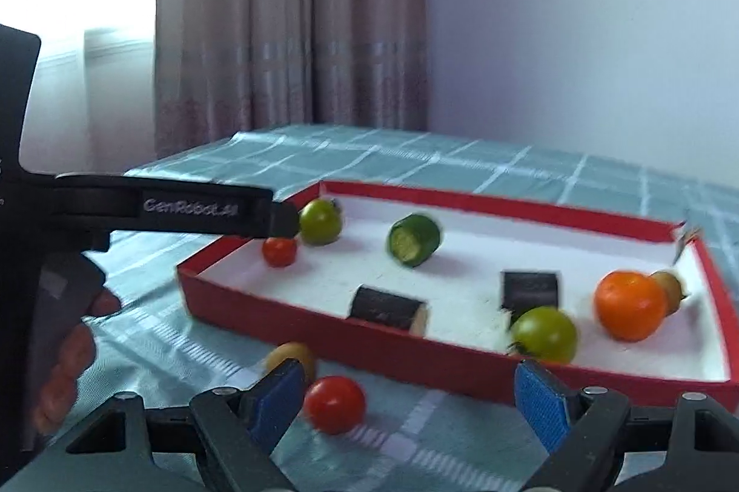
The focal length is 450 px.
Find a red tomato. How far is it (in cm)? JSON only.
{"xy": [335, 405], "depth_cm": 18.0}
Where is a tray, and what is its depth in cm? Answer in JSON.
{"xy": [231, 290], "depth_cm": 23.2}
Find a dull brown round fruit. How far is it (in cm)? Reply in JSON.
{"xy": [669, 282], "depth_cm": 25.2}
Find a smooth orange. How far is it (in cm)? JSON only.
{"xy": [628, 299], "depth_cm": 23.3}
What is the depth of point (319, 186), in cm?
39.7
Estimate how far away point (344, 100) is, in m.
1.188
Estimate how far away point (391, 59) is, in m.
1.337
